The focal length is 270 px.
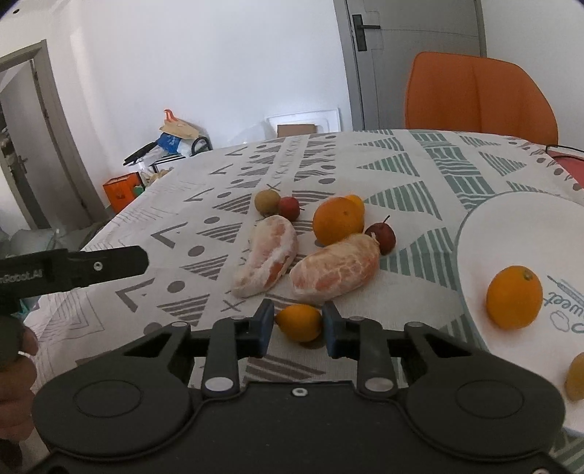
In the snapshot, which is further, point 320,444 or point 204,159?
point 204,159

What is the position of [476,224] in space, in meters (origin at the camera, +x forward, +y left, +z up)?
(0.160, -0.122, 0.011)

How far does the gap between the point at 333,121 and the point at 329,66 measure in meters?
0.35

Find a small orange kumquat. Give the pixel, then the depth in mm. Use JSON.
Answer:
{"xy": [299, 321], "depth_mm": 126}

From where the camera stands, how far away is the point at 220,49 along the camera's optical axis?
1366 mm

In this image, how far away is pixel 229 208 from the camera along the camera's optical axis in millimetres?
304

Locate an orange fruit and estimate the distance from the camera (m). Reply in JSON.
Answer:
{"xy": [515, 297], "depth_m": 0.113}

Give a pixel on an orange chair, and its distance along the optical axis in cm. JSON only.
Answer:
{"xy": [478, 98], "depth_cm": 55.3}

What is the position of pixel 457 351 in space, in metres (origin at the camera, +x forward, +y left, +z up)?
(0.068, -0.048, -0.033)

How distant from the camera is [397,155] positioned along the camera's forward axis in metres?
0.34

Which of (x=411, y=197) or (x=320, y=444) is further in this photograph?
(x=411, y=197)

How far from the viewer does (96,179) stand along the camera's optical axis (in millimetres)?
2088

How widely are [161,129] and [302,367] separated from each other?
2.02 meters

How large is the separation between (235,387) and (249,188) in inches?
11.51

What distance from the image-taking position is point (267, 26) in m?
1.24

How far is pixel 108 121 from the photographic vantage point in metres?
1.77

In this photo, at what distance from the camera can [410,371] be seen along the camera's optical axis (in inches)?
2.89

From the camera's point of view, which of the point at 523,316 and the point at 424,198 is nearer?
the point at 523,316

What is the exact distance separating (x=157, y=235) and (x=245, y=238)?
12.0cm

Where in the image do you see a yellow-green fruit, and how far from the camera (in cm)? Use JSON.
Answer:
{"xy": [266, 201], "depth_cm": 27.5}

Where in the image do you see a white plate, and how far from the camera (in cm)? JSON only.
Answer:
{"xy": [511, 226], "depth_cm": 16.6}

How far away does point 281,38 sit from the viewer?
4.224 feet
